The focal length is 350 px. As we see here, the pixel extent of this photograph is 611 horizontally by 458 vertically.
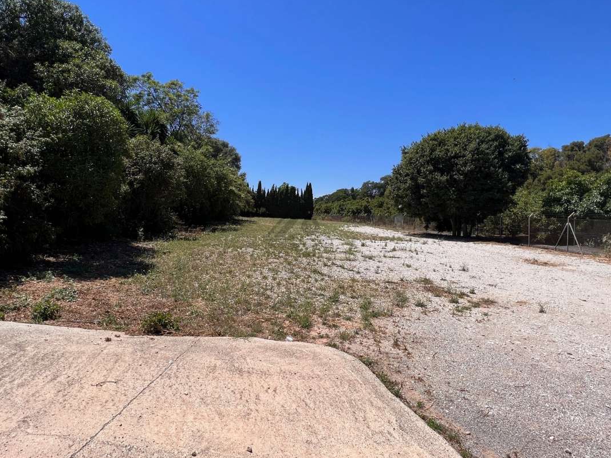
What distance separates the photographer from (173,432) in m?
2.30

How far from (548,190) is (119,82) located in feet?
84.3

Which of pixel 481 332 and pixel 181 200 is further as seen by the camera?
pixel 181 200

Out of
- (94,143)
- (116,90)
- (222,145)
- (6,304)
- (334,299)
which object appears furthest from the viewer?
(222,145)

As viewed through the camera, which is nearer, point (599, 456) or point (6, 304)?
point (599, 456)

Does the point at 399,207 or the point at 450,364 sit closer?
the point at 450,364

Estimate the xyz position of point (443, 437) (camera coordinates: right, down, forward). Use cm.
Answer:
(102, 155, 265)

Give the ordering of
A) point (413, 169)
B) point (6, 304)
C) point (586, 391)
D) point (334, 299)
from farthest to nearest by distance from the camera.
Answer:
point (413, 169) > point (334, 299) > point (6, 304) > point (586, 391)

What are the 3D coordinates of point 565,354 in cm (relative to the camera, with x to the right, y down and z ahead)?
(328, 158, 451)

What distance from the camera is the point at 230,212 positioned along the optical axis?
29.2 m

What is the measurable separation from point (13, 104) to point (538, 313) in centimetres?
1530

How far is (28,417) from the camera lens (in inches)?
90.9

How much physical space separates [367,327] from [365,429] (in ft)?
9.11

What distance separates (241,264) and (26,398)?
761cm

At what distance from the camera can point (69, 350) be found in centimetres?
330

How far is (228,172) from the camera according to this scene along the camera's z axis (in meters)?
26.7

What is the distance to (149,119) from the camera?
20010mm

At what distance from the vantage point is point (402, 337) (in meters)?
4.97

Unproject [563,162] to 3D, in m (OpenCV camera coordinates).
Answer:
(42.15, -10.93, 58.14)

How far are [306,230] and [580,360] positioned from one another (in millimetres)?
22266

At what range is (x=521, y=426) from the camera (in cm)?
296

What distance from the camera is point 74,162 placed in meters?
9.09

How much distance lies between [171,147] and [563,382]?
1749 centimetres
